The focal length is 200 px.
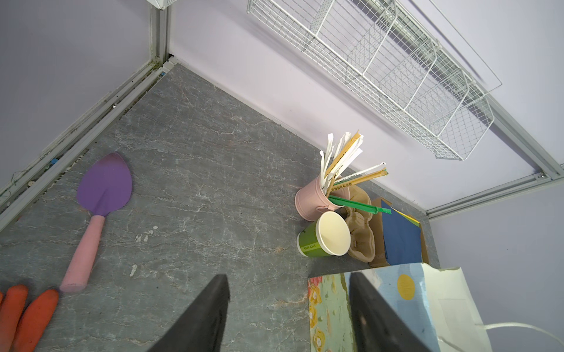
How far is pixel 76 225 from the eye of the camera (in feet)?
1.04

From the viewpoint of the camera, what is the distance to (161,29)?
1.671ft

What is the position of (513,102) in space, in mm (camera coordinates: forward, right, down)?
(494, 569, -167)

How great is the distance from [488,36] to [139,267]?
784 millimetres

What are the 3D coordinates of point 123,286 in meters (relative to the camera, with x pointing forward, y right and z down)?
(0.312, -0.256, 0.167)

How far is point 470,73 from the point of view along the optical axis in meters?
0.47

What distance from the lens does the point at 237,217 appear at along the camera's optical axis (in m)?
0.45

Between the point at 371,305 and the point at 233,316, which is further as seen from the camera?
the point at 233,316

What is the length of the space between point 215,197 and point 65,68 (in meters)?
0.33

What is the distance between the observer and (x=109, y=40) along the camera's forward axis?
401 mm

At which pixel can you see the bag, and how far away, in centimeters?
(329,304), 39.3 centimeters

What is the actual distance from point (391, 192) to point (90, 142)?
96.2 centimetres

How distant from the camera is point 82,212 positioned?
32.6 cm

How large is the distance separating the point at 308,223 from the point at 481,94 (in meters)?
0.53

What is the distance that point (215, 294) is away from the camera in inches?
3.06

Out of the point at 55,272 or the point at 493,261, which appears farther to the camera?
the point at 493,261

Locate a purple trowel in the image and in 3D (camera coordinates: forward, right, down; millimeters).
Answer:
(100, 207), at (336, -314, 54)

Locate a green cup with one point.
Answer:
[323, 235]

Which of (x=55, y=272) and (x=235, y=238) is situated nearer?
(x=55, y=272)

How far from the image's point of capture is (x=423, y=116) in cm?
57.8
